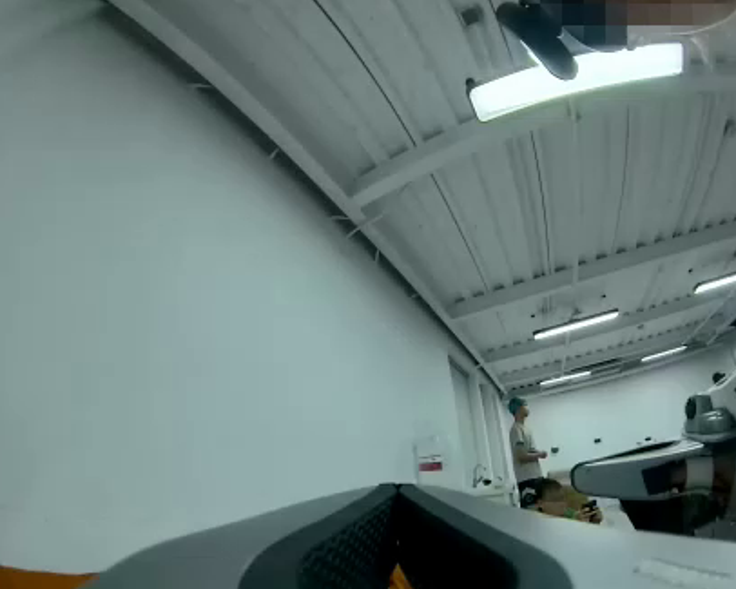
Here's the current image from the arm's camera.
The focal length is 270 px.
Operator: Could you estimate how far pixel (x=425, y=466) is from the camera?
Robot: about 1.51 meters
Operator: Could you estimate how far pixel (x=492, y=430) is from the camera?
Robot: about 4.00 meters
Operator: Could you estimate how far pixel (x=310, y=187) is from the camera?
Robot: about 1.83 meters
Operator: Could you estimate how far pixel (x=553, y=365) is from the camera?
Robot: about 4.28 meters
